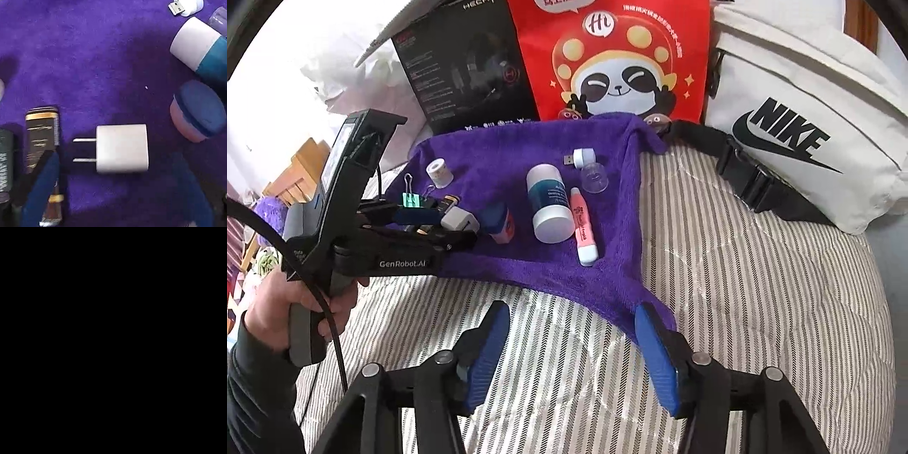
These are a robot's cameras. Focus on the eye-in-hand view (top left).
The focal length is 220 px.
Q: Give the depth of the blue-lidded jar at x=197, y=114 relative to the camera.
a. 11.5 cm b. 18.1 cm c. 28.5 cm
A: a
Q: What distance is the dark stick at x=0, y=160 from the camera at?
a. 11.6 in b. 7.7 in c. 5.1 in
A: c
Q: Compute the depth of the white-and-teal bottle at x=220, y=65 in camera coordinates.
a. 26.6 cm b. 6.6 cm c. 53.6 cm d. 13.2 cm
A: d
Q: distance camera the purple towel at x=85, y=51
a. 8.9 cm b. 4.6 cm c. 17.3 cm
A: c
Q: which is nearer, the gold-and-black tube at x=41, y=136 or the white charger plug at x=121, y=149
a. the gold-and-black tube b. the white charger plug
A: b
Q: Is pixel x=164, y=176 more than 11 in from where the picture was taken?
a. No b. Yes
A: a
